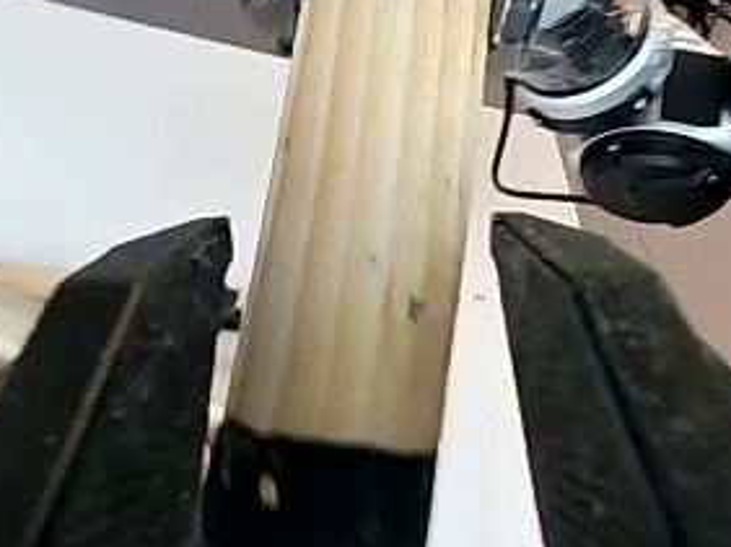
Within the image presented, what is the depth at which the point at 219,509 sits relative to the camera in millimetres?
94

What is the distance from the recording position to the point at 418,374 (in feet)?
0.322

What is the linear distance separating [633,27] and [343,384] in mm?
296

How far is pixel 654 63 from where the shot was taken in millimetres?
346

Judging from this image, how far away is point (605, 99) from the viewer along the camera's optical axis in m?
0.352

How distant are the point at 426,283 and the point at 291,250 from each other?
17mm

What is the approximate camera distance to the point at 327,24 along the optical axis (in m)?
0.107

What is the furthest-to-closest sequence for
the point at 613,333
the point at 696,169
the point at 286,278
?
the point at 696,169
the point at 286,278
the point at 613,333

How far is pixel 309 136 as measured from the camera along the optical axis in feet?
0.336

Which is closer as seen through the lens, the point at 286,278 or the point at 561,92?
the point at 286,278

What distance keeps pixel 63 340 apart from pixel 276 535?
0.038 m

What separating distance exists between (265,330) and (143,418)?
0.099ft

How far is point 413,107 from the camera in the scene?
0.105 m

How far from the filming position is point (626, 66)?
34.5 cm

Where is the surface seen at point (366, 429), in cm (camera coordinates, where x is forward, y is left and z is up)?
(9.6, 0.0, -1.8)

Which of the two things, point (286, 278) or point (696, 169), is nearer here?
point (286, 278)

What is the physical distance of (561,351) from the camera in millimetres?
73

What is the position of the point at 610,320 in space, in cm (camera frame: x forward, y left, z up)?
(7.0, -2.1, -0.4)

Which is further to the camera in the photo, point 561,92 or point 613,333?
point 561,92

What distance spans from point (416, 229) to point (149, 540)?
0.049 metres

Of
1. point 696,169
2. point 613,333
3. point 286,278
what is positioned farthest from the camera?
point 696,169

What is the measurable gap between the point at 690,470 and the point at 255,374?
2.06 inches

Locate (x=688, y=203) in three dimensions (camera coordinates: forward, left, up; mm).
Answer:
(364, -147, 33)
